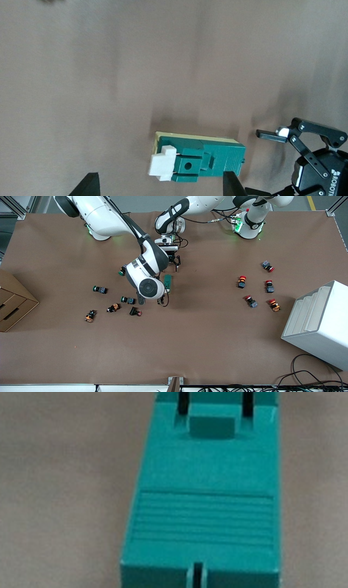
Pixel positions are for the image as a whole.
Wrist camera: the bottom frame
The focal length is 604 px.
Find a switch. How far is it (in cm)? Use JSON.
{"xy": [208, 481], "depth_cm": 18.0}
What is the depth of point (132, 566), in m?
0.160
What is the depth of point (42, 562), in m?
0.194
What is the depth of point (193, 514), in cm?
17.1
